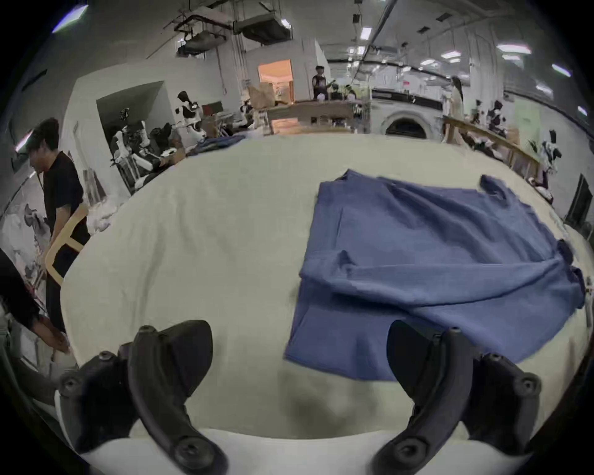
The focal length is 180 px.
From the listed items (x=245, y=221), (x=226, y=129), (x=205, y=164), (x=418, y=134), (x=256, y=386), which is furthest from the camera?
(x=226, y=129)

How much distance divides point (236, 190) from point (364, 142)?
530mm

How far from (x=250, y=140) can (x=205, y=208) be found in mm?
675

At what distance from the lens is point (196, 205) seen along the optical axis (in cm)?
32.2

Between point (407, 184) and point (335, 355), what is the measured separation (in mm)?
261

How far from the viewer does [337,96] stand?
1.940 metres

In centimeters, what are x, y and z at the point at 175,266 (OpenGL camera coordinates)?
(-16.9, -3.9, -20.6)

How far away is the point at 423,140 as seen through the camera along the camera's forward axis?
64.1cm

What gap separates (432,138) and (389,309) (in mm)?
1493

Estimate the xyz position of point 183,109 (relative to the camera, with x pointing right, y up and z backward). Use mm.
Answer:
(-2114, 2391, -2240)

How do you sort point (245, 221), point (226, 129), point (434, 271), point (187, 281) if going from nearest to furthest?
point (434, 271), point (187, 281), point (245, 221), point (226, 129)

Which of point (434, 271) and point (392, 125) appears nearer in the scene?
point (434, 271)

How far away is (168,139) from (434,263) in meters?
4.775

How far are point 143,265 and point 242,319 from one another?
21.1 centimetres

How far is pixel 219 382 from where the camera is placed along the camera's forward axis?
0.104m

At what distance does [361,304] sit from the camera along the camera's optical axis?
0.474 ft

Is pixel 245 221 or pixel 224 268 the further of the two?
pixel 245 221

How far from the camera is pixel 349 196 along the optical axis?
24.3 centimetres

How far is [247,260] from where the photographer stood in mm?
202

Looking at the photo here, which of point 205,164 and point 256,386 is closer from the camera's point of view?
point 256,386

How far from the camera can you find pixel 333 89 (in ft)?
6.225

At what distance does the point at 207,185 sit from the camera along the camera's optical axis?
0.396 m

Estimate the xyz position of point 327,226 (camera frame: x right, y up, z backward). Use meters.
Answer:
(0.037, 0.014, -0.214)
